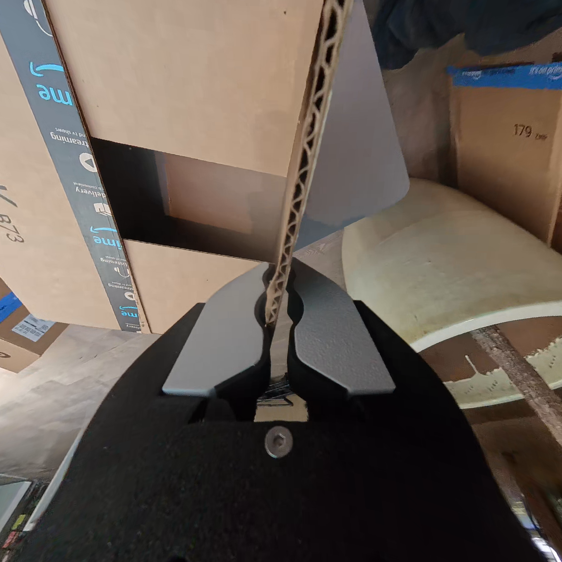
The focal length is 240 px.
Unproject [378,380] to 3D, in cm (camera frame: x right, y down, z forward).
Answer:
(2.7, 2.8, 6.6)

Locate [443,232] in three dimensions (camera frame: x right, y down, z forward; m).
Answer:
(0.417, -0.123, 0.604)

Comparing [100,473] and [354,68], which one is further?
[354,68]

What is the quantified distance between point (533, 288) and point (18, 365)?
1973 mm

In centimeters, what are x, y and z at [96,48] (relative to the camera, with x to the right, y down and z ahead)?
(-15.3, -19.3, 19.6)

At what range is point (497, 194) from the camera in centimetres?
72.6

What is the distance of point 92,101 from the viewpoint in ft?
0.722

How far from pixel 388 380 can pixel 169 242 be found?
1.185 feet

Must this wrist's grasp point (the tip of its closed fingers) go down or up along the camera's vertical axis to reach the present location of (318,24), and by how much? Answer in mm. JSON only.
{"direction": "up", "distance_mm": 190}

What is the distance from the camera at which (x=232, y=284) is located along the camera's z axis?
0.110 metres

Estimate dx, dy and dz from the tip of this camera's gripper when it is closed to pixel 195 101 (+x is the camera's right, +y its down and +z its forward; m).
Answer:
(-0.077, -0.154, 0.071)

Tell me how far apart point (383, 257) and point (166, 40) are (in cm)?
64.3

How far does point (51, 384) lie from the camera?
2590 mm

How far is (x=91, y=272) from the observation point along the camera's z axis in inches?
14.25

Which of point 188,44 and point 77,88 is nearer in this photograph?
point 188,44

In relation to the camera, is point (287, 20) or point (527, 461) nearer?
point (287, 20)

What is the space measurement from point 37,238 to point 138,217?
5.62 inches

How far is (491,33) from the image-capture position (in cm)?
32.2

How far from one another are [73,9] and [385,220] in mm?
770

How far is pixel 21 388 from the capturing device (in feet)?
8.829

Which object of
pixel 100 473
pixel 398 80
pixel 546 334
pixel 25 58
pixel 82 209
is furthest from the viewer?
pixel 398 80

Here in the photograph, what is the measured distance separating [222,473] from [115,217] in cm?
35.3

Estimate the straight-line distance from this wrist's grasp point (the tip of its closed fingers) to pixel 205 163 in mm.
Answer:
199

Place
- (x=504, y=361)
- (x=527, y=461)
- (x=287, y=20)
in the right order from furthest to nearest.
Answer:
(x=527, y=461) > (x=504, y=361) > (x=287, y=20)

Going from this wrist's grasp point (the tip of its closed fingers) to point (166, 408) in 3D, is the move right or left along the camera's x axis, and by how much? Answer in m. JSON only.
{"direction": "left", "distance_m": 0.028}

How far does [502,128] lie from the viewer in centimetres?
61.5

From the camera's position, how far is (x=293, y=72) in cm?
20.4
